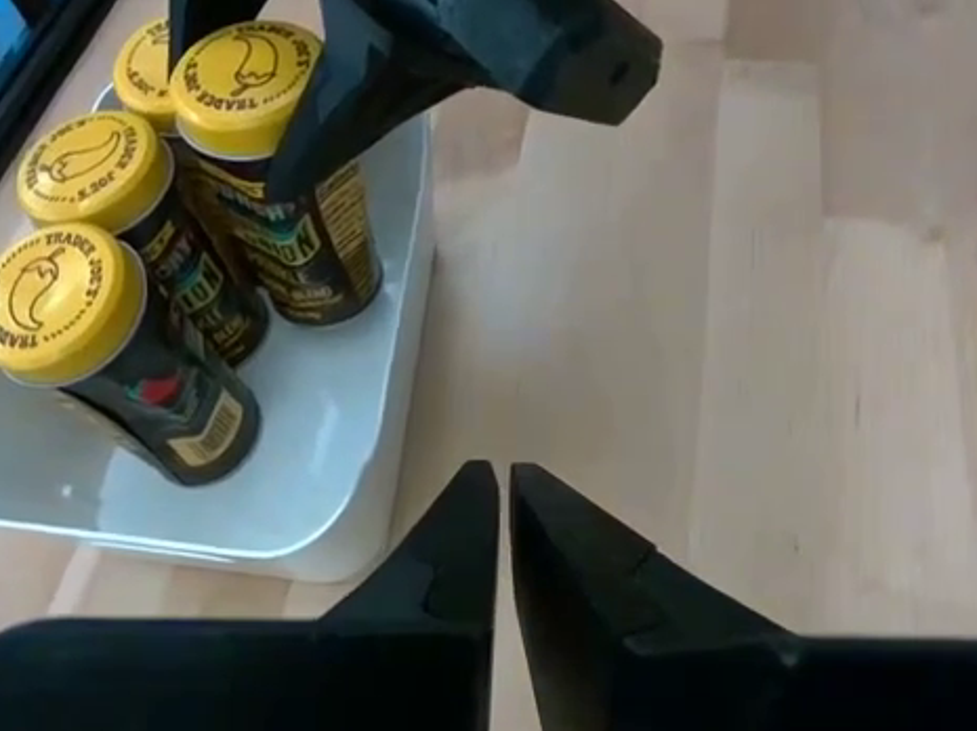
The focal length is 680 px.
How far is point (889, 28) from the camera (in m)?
0.346
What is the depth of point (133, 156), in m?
0.213
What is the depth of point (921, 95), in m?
0.323
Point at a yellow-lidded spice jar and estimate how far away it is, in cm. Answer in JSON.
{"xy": [95, 171], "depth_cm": 21.1}
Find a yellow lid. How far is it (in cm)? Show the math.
Location: (59, 299)
Endpoints: (10, 375), (105, 233)
Size in the image = sqrt((105 - 10)**2 + (375 - 233)**2) = 171 px
Physical size ~ 4.7 cm
Distance from the camera = focal length * physical size / size in the image = 680 * 4.7 / 171 = 18.7 cm
